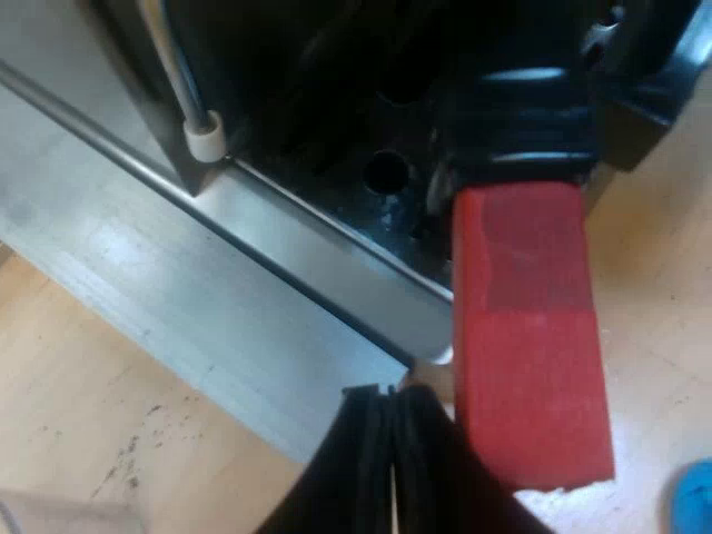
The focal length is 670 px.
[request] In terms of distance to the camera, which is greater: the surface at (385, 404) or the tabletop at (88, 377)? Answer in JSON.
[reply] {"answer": "tabletop at (88, 377)"}
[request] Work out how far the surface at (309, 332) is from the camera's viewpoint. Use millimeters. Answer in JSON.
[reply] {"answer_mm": 248}
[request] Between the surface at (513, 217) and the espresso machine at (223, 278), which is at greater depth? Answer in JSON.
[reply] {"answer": "espresso machine at (223, 278)"}
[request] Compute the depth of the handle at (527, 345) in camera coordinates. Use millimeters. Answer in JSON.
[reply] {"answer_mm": 96}
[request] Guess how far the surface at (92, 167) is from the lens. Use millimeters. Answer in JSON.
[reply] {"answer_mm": 269}
